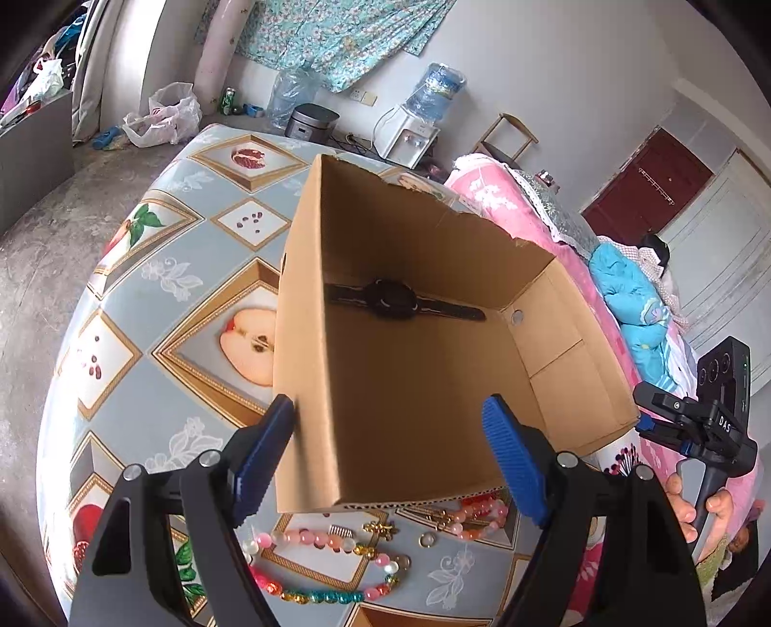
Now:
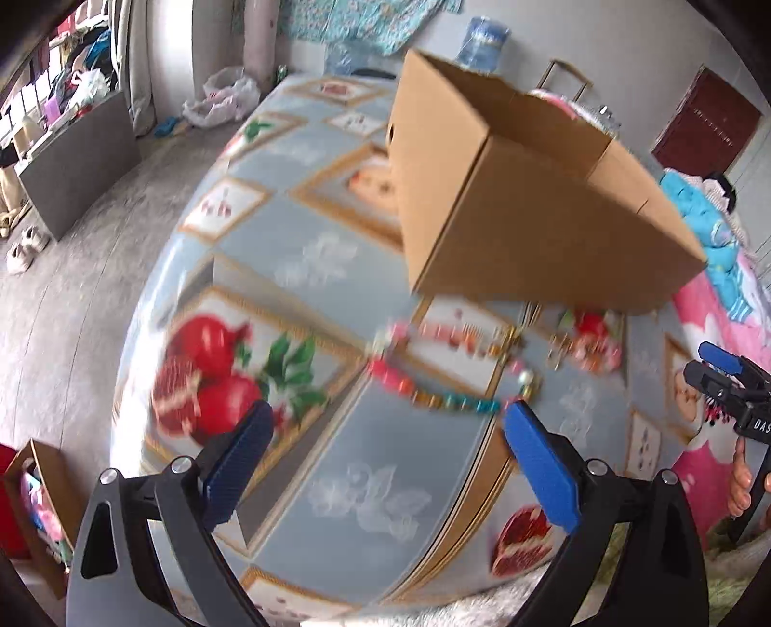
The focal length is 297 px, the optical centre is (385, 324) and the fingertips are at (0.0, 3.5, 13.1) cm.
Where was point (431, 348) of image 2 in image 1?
[296, 551]
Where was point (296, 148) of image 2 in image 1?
[176, 268]
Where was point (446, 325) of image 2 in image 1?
[312, 529]
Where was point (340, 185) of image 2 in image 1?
[211, 340]
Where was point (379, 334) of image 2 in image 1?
[245, 543]
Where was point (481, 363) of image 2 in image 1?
[346, 560]
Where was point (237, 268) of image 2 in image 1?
[111, 455]
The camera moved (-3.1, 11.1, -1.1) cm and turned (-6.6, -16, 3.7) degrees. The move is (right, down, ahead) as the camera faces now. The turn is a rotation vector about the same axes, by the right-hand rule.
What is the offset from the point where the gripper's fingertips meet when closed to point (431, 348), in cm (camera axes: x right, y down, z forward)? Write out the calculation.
Match in image 1: (296, 551)
Lens distortion: too large to triangulate
Depth by eye ~ 17.3 cm
Right of the camera = (x - centre x) * depth / focal length = (431 - 385) * 17.3 / 297 = 2.7 cm
Down from the camera = (y - centre y) * depth / focal length = (348 - 324) * 17.3 / 297 = 1.4 cm
Offset = (right, down, depth) - fingertips = (2.7, 1.4, 17.3) - (0.0, 3.5, 13.1) = (2.7, -2.1, 4.2) cm
Between the fingers? no
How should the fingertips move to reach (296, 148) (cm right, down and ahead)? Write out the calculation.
Match in image 1: (176, 268)
Lens distortion: too large to triangulate
Depth by eye ~ 24.5 cm
Right of the camera ~ -8.8 cm
Down from the camera ~ -17.3 cm
Offset = (right, down, depth) - fingertips = (-8.8, -17.3, 24.5) - (0.0, 3.5, 13.1) = (-8.8, -20.8, 11.4) cm
Between the fingers? no
